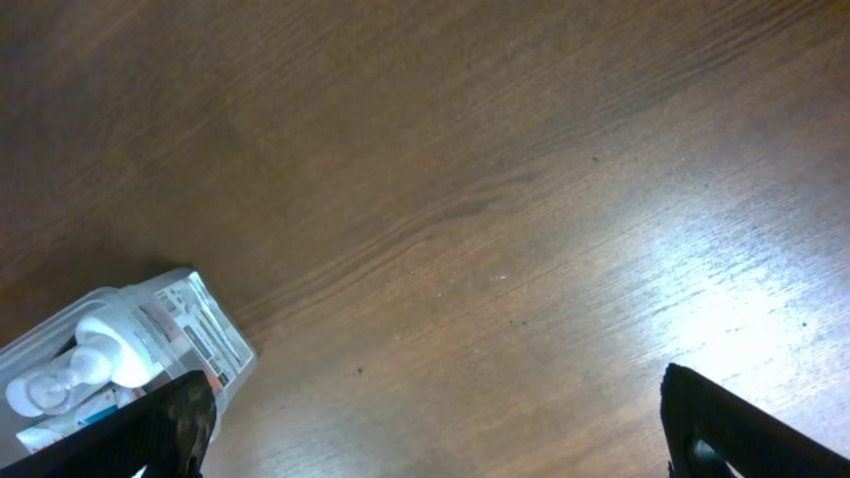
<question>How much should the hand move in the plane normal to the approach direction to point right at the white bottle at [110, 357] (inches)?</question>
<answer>It's 8.2 inches left and 4.7 inches down.</answer>
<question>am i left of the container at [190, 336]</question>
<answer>No</answer>
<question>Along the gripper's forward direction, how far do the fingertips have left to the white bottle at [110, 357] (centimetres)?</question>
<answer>The white bottle at [110, 357] is 15.2 centimetres ahead.</answer>
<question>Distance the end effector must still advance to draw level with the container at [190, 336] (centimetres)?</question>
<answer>20.0 centimetres or so.</answer>
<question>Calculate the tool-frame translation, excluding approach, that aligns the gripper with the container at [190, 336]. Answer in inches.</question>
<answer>It's 7.2 inches left and 5.5 inches down.</answer>
